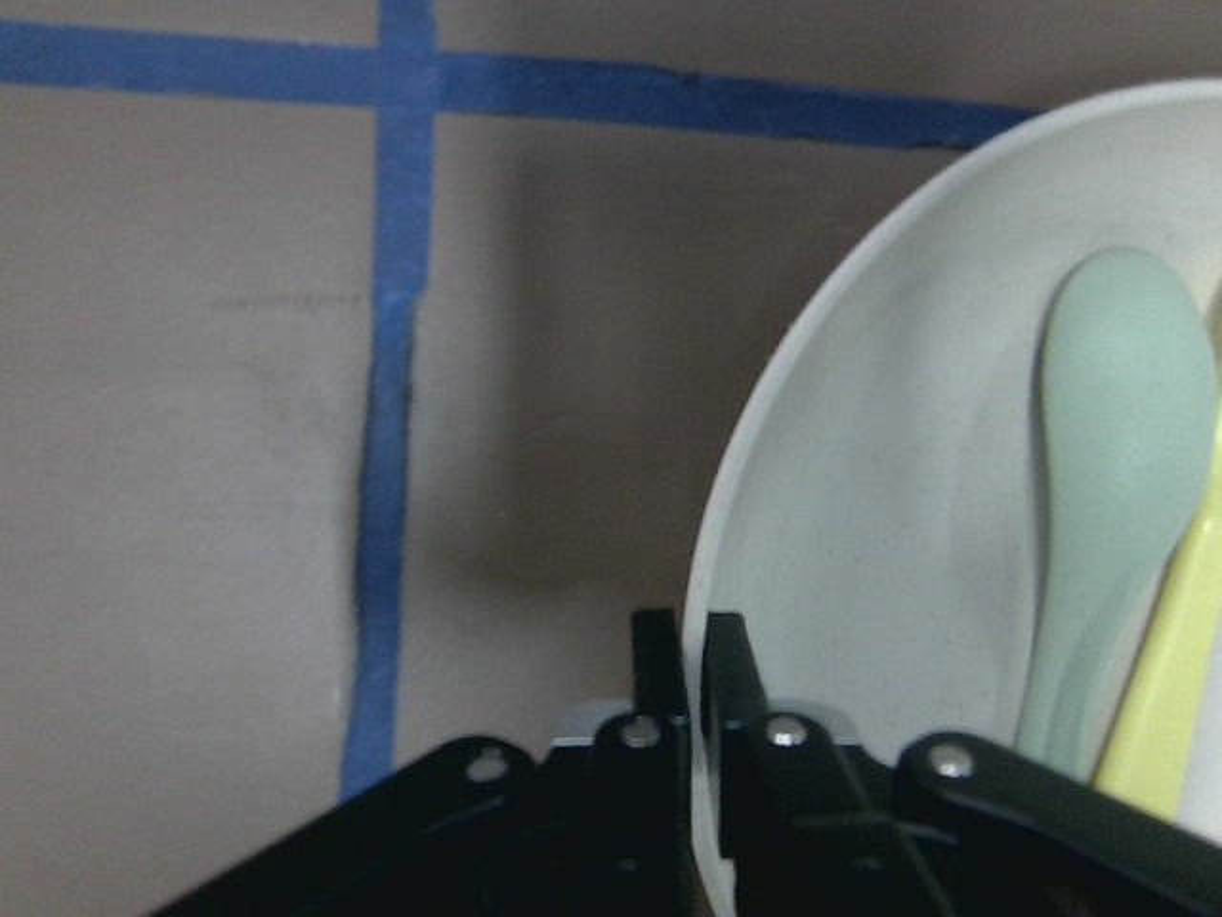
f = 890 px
How much jaw opening does the spoon seen at column 1127, row 377 require?
1. 0.027 m 2. 0.055 m
1
What's the depth to the spoon seen at column 1127, row 377?
1. 0.362 m 2. 0.166 m
2
Please estimate the real-world length of the spoon seen at column 1127, row 377, taking its longest visible dimension.
1. 0.095 m 2. 0.358 m 3. 0.184 m 4. 0.695 m
1
